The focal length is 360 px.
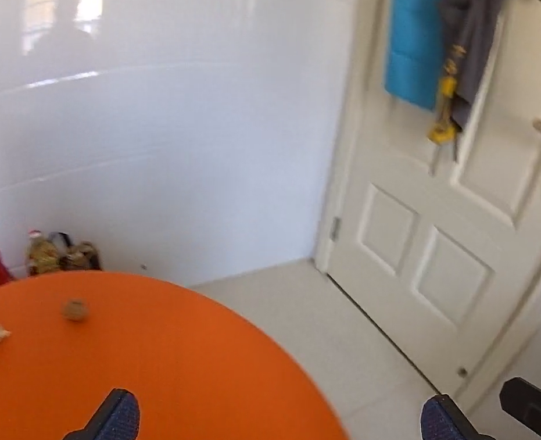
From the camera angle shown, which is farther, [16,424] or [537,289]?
[537,289]

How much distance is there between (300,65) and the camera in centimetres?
125.3

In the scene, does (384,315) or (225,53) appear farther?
(384,315)

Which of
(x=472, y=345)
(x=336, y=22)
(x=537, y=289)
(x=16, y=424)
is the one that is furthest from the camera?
(x=336, y=22)

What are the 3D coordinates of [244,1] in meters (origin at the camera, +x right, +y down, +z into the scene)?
(-0.086, -0.726, 1.043)

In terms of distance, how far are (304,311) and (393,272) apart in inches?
15.46

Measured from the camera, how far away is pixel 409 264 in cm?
121.4

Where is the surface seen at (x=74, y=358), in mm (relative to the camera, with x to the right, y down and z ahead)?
(-215, 141, 333)

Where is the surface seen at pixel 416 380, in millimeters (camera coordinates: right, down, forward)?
(538, 566, 1155)

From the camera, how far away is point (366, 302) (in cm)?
144.8

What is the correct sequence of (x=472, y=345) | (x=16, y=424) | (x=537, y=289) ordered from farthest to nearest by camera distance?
(x=472, y=345), (x=537, y=289), (x=16, y=424)

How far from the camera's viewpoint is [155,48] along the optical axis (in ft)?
3.264

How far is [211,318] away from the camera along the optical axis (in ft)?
1.362

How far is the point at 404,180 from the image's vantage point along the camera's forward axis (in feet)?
3.878

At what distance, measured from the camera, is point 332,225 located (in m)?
1.578

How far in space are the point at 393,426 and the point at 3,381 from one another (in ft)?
3.621

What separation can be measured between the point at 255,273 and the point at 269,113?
2.291 ft

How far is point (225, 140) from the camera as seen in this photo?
1.270 meters

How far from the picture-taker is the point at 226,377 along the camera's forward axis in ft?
1.122

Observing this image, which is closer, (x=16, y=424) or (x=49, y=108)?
(x=16, y=424)

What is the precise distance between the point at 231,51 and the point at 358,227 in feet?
2.688

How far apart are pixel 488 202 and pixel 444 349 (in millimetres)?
537

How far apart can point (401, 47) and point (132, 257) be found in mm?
1168
